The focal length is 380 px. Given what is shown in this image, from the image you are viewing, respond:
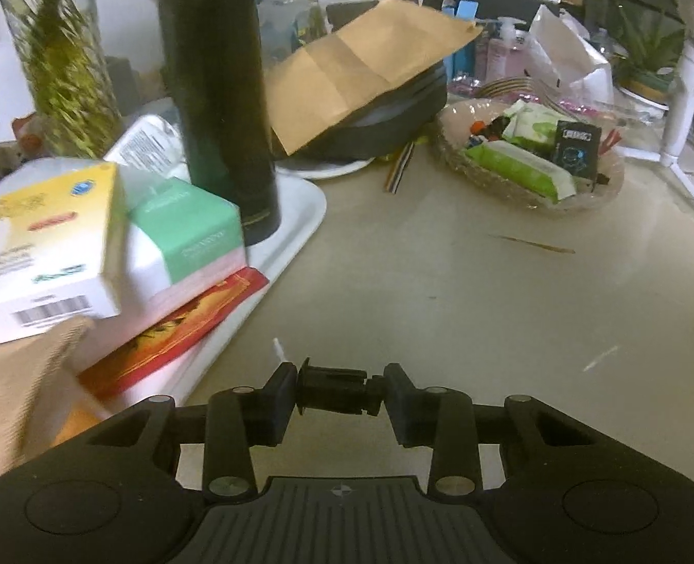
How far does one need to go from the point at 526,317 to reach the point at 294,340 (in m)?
0.147

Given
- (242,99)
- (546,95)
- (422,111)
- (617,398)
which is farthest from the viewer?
(546,95)

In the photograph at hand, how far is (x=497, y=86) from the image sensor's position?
1.459 ft

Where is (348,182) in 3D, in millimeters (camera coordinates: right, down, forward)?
(2, -94, 352)

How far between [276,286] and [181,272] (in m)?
0.069

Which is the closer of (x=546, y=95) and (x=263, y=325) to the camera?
(x=263, y=325)

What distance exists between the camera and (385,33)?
0.312m

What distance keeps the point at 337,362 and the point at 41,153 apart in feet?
1.866

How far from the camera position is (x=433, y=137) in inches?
14.78

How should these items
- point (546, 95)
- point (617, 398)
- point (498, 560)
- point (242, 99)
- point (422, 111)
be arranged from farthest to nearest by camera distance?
point (546, 95) → point (422, 111) → point (242, 99) → point (617, 398) → point (498, 560)

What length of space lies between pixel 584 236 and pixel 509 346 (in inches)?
6.02

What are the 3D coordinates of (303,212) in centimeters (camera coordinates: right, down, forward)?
(-3.3, -5.4, 29.3)

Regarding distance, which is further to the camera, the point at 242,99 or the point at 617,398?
the point at 242,99

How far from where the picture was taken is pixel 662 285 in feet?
0.790

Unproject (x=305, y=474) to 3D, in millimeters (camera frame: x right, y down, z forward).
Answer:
(-19, 91, 165)

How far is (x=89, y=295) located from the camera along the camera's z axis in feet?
0.455

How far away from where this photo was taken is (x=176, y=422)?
8.8 centimetres

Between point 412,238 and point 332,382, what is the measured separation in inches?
6.90

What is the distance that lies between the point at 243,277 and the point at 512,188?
0.239 meters

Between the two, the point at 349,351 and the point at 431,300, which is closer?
the point at 349,351

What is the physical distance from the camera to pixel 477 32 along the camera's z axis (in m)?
0.260

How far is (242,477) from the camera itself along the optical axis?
0.062m

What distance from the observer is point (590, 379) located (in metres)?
0.190
